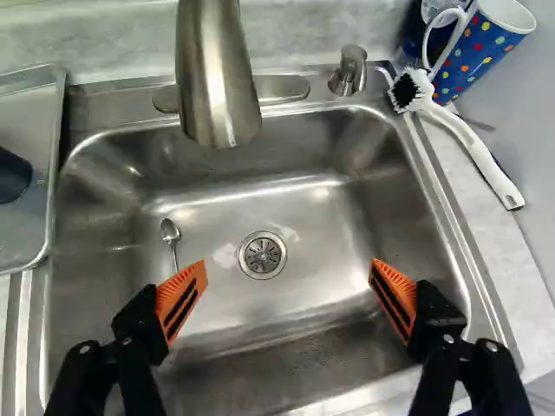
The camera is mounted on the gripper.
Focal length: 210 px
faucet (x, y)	[212, 87]
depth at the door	Not in view.
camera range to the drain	48.8 cm.
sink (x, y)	[321, 222]
